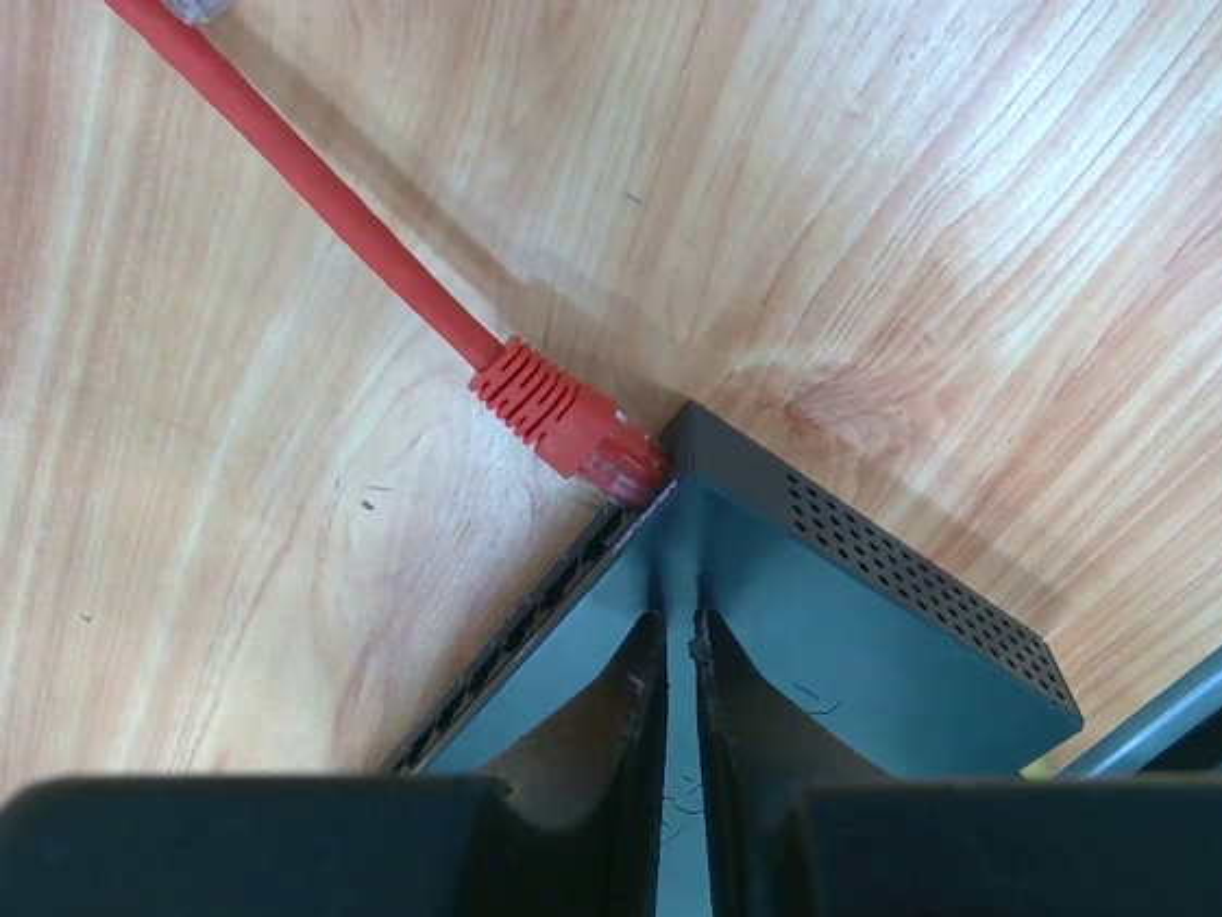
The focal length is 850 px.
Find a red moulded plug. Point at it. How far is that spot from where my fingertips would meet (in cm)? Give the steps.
Where the fingertips would meet: at (681, 634), depth ≈ 14.9 cm
Red moulded plug: at (573, 425), depth ≈ 13.7 cm
Forward = object depth - fingertip depth = 13.7 - 14.9 = -1.2 cm
Right of the fingertips ≈ -1.7 cm
Down from the fingertips ≈ -3.5 cm
Total distance = sqrt(forward^2 + right^2 + down^2) = sqrt((-1.2)^2 + (-1.7)^2 + (-3.5)^2) = 4.1 cm
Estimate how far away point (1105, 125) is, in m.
0.13
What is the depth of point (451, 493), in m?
0.17
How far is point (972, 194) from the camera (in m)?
0.13
